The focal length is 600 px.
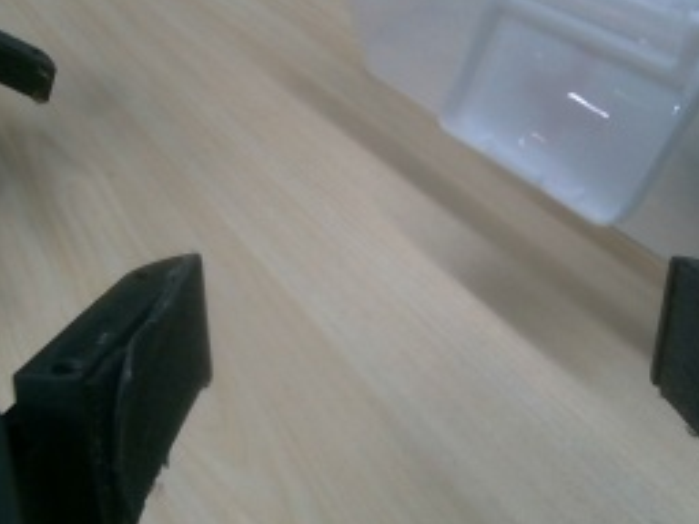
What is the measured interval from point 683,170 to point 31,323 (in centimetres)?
24.5

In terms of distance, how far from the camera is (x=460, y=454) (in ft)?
0.59

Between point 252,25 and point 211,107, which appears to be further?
point 252,25

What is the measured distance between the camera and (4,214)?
11.30 inches

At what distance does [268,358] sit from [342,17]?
0.21m

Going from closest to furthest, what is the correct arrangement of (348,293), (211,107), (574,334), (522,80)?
(522,80) → (574,334) → (348,293) → (211,107)

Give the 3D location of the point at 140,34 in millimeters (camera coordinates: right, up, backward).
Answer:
(-125, 137, -358)

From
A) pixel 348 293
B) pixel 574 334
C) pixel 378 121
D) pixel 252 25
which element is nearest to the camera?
pixel 574 334

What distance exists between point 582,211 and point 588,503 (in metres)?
0.08

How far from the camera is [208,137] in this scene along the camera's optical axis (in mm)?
290

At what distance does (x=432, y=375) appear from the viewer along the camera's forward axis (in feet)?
0.64

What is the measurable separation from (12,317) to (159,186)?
0.08 meters

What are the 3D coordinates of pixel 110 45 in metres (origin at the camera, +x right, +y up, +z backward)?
(-0.142, 0.130, -0.356)

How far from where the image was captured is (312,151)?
27.0 cm

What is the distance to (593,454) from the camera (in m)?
0.17

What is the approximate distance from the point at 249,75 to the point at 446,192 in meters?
0.14

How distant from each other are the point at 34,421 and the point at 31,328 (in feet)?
0.66

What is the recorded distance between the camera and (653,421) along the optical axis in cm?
17.3

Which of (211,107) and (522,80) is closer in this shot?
(522,80)

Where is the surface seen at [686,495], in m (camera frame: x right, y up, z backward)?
(0.093, -0.064, -0.160)

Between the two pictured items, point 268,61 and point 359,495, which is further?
point 268,61

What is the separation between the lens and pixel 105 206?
0.28 metres

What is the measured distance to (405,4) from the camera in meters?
0.23
